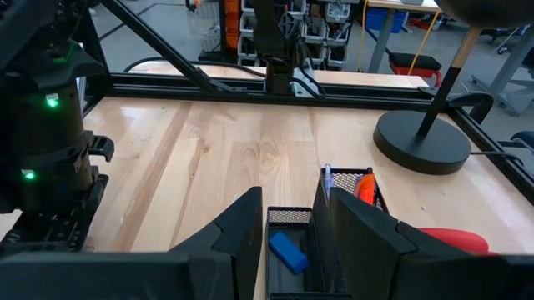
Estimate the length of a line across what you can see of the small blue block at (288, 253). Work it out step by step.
True size ≈ 4.9 cm
Opposite edges: (271, 236), (304, 269)
Size in the image = √((304 − 271)² + (269 − 236)²) = 47 px
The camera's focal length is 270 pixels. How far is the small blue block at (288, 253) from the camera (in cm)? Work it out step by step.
Depth = focal length × true size / size in the image = 270 × 4.9 / 47 = 28.1 cm
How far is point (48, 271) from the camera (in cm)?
3.5
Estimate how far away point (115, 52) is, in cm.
268.5
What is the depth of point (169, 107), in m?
0.53
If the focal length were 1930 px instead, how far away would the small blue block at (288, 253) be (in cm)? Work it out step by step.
Depth = focal length × true size / size in the image = 1930 × 4.9 / 47 = 201.2 cm
